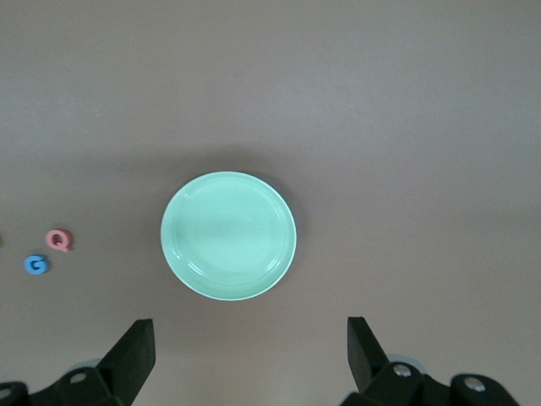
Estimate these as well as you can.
Query: Before I do anything, I need to know how wide the pale mint green round plate is. A rough figure will do. Tell me briefly.
Result: 20 centimetres, roughly.
Query: Looking at this photo, what's the depth of the pale mint green round plate? A rough figure will do. Tell me briefly.
Result: That's 50 centimetres.
